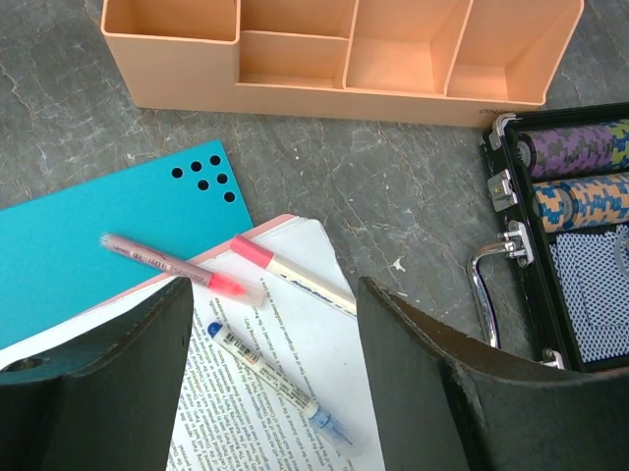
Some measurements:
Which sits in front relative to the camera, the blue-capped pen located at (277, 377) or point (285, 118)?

the blue-capped pen located at (277, 377)

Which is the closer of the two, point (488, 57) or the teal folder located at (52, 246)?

the teal folder located at (52, 246)

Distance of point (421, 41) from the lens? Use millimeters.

355 mm

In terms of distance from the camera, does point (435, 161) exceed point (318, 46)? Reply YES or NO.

YES

